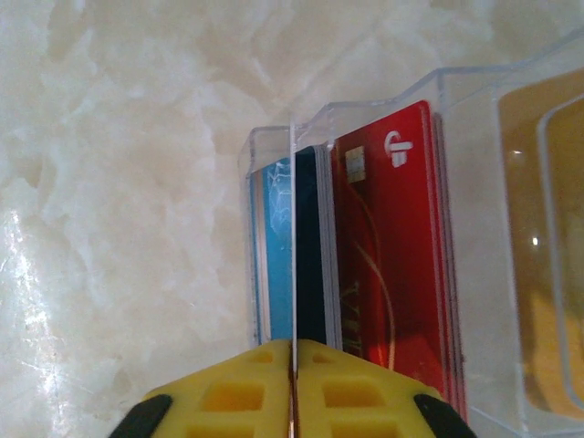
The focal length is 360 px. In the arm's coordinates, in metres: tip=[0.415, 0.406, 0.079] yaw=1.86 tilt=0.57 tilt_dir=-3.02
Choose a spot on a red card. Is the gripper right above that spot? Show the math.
Red card: pixel (393, 246)
Spot straight below the gripper: (283, 334)
Error right in the image ≈ 0.028 m
Error up in the image ≈ 0.029 m
Image right, in the arm's axes = (cos(yaw), sin(yaw)) = (cos(1.86), sin(1.86)) = (-0.285, 0.958)
Image up, in the arm's axes = (-sin(yaw), cos(yaw)) = (-0.958, -0.285)
Move = error right · image right + error up · image up = 0.028 · (-0.285, 0.958) + 0.029 · (-0.958, -0.285) = (-0.036, 0.019) m
New position = tip + move = (0.415, 0.406) + (-0.036, 0.019) = (0.379, 0.425) m
Length of the move = √((-0.036)² + 0.019²) = 0.041 m
Lined up (within 0.02 m)? 0.041 ≥ 0.02, so no
